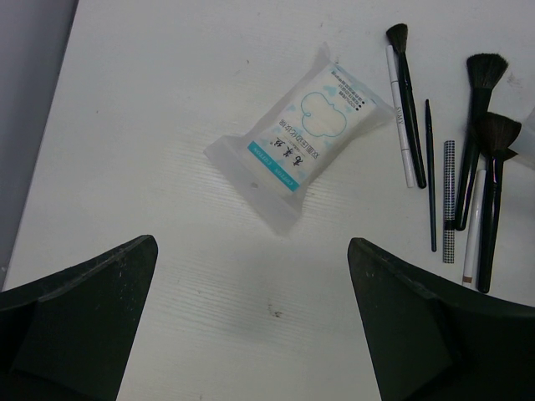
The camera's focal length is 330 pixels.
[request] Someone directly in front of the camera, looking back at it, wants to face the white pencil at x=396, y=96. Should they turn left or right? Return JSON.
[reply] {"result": "left"}
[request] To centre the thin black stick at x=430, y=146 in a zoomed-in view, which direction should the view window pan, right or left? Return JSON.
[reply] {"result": "right"}
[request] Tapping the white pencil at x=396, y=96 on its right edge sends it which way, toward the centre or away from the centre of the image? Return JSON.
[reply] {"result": "toward the centre"}
